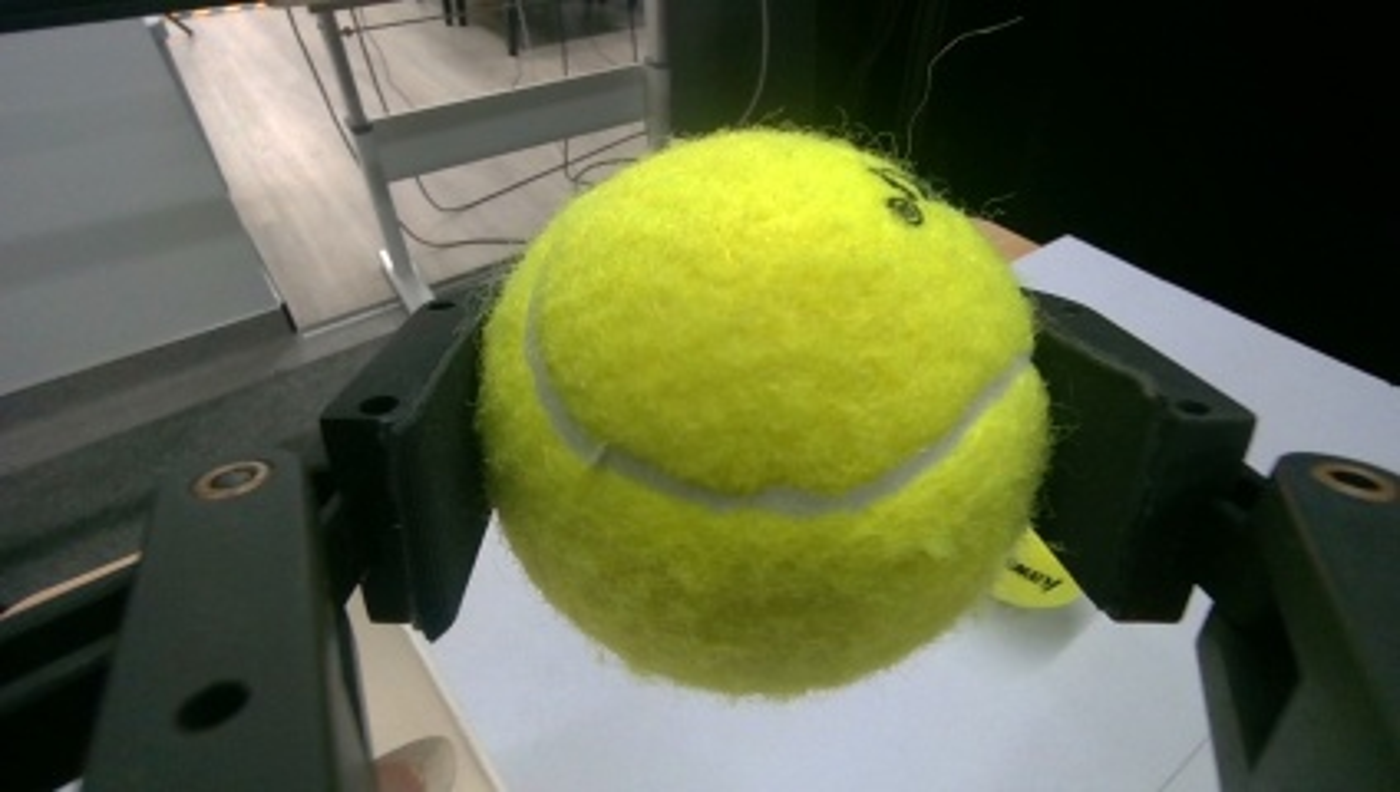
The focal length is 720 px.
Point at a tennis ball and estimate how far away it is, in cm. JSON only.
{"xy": [761, 410], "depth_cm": 7.4}
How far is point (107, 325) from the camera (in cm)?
145.2
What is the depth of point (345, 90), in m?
1.493
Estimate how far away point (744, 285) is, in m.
0.075
